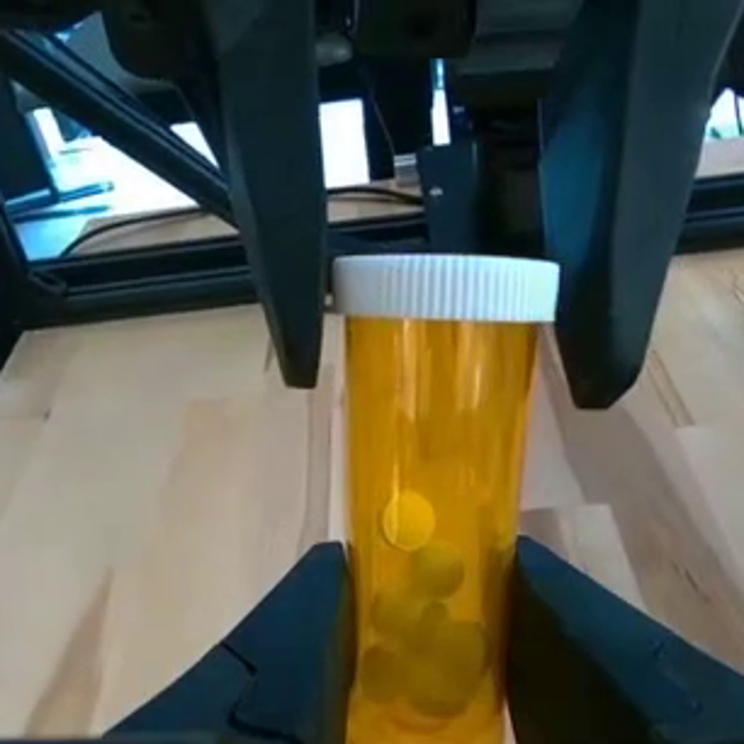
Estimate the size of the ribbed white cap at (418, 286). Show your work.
Real size: about 2.5 cm
Endpoints: (333, 283), (554, 291)
Size in the image = sqrt((554 - 333)^2 + (291 - 283)^2) = 221 px
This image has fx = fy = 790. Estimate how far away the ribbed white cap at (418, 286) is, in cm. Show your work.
Depth = focal length * real size / size in the image = 790 * 2.5 / 221 = 8.9 cm
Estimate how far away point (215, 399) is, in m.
0.471
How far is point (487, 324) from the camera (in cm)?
8.8
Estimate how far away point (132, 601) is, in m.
0.359
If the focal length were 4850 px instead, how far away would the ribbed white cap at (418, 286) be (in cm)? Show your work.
Depth = focal length * real size / size in the image = 4850 * 2.5 / 221 = 54.9 cm
